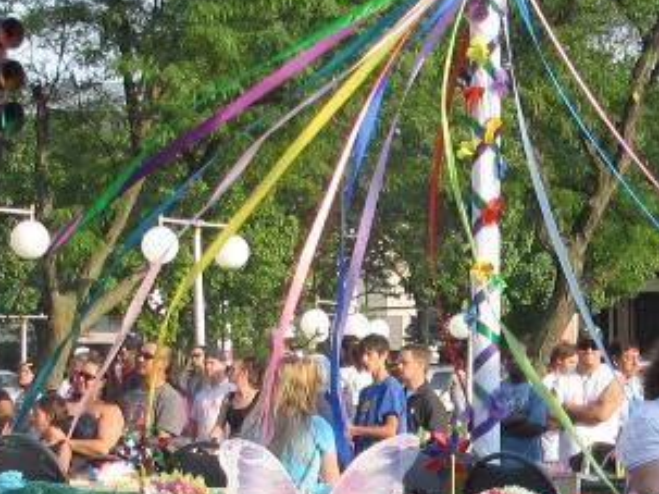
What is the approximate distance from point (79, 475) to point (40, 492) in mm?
4899

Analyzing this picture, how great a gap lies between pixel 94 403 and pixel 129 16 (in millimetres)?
18236

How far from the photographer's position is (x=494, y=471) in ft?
28.0

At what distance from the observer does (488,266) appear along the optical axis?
12.0 meters

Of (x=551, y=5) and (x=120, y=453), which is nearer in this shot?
(x=120, y=453)

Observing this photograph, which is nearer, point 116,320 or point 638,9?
point 638,9

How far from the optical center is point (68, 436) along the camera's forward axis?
1340 cm

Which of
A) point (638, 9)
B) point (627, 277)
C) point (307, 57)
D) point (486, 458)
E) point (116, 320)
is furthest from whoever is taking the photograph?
point (116, 320)

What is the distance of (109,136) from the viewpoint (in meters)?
34.9

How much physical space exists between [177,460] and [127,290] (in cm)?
2212

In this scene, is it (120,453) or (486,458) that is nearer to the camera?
(486,458)

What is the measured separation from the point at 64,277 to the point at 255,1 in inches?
251

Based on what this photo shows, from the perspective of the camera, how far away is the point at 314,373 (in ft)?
32.0

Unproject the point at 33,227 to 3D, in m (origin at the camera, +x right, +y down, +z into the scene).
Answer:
(-3.14, -0.20, 24.98)

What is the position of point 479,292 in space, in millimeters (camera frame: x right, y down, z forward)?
(780, 237, 12030)

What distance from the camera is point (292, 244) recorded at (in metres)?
48.7

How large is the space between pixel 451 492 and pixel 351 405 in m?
10.1

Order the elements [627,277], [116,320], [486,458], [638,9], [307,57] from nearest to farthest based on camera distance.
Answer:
[486,458] < [307,57] < [638,9] < [627,277] < [116,320]

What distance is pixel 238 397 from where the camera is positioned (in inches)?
678

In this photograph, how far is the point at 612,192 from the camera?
32.3 m

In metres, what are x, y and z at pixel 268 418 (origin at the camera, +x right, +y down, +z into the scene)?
(-0.25, 0.70, 9.41)

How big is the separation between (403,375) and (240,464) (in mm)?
9066

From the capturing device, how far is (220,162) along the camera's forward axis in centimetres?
3087
